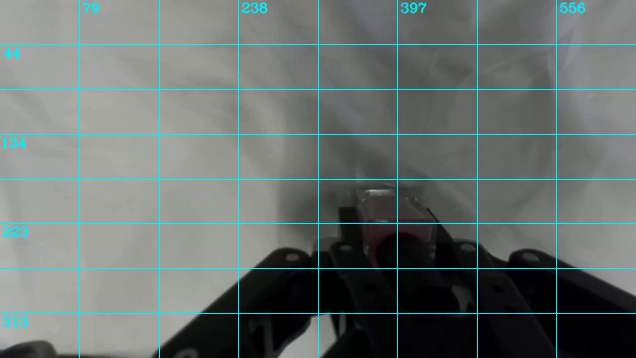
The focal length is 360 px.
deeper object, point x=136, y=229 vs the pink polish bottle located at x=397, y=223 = point x=136, y=229
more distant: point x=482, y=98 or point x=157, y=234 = point x=157, y=234
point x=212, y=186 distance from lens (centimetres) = 18.1
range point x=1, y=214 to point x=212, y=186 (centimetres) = 11.6
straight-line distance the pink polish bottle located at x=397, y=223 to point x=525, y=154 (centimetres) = 7.6
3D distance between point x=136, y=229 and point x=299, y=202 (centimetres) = 8.7
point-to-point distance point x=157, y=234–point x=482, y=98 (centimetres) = 17.1
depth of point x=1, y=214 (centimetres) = 19.2
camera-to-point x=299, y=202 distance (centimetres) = 18.0
